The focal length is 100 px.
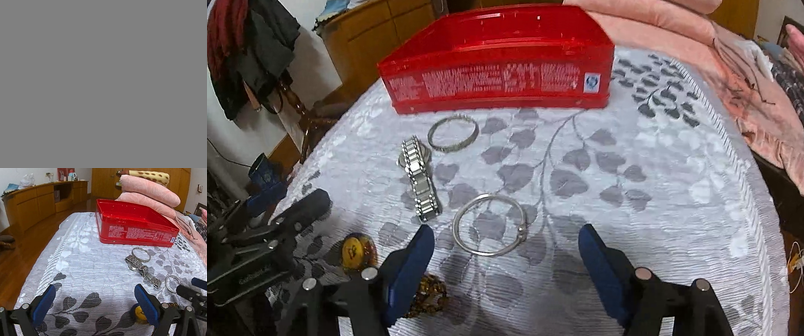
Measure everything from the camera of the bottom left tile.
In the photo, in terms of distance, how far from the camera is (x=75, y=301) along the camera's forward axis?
124mm

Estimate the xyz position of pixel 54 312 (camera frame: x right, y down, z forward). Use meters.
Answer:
(-0.065, 0.082, 0.106)

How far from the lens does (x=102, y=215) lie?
0.672 ft

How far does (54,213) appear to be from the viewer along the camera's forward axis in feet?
5.126

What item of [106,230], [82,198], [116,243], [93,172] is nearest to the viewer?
[106,230]

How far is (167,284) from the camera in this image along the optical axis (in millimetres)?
164

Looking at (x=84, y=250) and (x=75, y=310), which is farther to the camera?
(x=84, y=250)

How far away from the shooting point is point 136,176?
0.733 meters

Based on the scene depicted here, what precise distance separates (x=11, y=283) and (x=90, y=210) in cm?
181.4

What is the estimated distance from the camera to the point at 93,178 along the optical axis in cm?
311.0

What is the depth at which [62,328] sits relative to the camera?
3.52 inches

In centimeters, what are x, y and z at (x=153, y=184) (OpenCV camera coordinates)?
(48.8, -65.0, 70.1)

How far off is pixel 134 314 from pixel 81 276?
105mm

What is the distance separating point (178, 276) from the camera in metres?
0.183

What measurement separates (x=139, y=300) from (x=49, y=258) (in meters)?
0.179

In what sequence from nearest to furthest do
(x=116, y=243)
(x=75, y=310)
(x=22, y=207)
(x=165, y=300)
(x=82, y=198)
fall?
(x=75, y=310) < (x=165, y=300) < (x=116, y=243) < (x=22, y=207) < (x=82, y=198)

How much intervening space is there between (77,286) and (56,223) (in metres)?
1.464

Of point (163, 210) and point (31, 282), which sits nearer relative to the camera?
point (31, 282)

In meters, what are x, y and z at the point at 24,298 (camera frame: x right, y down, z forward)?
(-0.124, 0.072, 0.107)

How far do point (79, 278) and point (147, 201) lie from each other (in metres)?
0.964

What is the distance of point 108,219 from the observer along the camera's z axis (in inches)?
7.92

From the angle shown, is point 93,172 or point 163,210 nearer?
point 163,210

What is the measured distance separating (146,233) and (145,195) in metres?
0.825
